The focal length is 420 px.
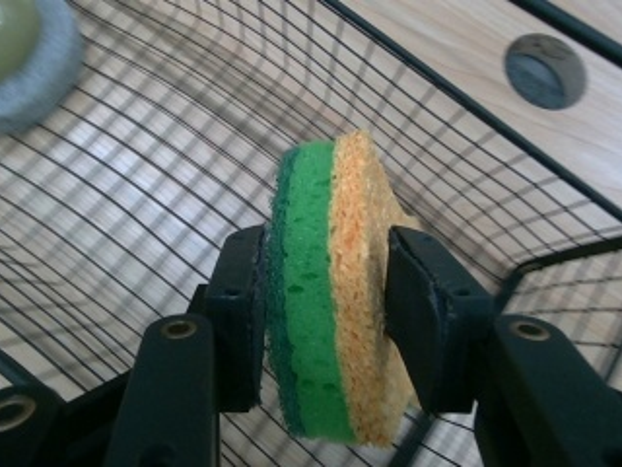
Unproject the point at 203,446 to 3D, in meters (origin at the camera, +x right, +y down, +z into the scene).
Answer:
(-0.013, 0.025, 0.048)

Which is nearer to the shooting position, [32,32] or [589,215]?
[32,32]

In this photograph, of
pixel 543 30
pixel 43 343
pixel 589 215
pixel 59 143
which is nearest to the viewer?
pixel 43 343

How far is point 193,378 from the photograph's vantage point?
59 mm

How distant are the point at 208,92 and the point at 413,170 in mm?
109

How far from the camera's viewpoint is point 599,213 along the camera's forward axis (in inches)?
8.80

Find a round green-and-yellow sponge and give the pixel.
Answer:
(329, 283)

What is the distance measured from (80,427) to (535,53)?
291mm

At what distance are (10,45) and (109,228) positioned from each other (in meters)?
0.086

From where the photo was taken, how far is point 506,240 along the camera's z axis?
211 millimetres

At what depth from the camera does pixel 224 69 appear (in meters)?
0.213

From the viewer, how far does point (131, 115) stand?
20.0 centimetres

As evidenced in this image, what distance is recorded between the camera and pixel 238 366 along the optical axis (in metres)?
0.078

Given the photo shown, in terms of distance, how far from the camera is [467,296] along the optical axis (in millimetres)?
74

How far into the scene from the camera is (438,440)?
0.183 metres

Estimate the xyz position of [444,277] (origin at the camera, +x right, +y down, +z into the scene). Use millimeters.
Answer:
(25, 8, 80)

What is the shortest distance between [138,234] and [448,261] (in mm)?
145

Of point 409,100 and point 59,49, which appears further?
point 409,100
